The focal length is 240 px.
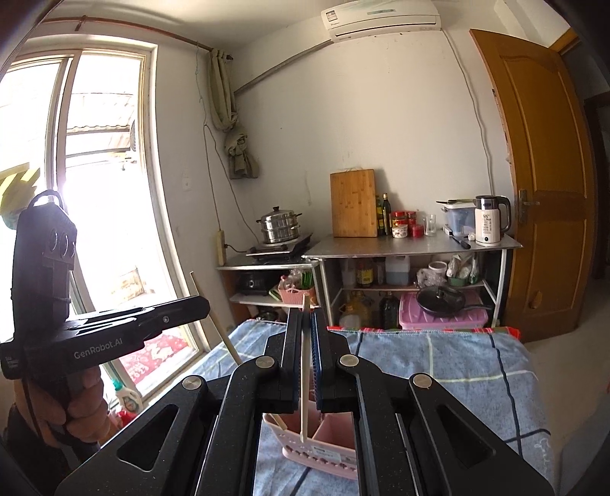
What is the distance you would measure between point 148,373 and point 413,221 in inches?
85.99

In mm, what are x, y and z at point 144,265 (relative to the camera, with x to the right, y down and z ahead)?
(-2492, 139, 3065)

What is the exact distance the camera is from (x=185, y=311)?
15.2 cm

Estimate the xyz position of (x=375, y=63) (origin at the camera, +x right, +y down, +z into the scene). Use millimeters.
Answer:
(497, -1332, 1151)

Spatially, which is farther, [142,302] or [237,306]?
[142,302]

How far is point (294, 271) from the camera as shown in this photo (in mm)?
1427

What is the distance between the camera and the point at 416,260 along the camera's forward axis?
4.690 feet

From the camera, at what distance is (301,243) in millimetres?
1471

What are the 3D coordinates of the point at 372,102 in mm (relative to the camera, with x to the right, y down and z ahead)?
(459, -1030, 1274)

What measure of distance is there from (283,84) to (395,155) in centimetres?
100.7

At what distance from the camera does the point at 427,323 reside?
1.095 m

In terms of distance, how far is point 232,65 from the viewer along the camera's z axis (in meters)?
1.480

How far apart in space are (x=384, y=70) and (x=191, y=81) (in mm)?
1351

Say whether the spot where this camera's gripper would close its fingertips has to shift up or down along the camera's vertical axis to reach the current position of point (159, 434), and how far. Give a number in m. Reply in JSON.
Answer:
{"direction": "down", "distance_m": 0.018}

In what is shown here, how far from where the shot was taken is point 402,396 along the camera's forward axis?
62 mm

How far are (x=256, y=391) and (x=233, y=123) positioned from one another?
186.5 cm

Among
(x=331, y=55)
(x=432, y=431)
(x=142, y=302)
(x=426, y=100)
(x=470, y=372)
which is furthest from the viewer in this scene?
(x=142, y=302)

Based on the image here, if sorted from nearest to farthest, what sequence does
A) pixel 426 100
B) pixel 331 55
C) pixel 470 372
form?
pixel 470 372
pixel 426 100
pixel 331 55

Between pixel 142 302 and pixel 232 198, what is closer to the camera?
pixel 232 198

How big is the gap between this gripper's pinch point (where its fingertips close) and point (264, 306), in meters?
1.657

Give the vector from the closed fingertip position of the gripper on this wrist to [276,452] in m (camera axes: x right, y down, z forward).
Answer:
(-0.045, 0.276, 0.146)

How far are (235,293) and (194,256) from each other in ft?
1.423

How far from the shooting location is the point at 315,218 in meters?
1.689

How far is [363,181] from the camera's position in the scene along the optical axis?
1.429m

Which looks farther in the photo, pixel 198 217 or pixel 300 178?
pixel 300 178

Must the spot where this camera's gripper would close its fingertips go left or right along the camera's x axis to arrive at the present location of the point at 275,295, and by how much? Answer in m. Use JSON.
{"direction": "left", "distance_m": 0.179}

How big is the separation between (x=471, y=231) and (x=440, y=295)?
397mm
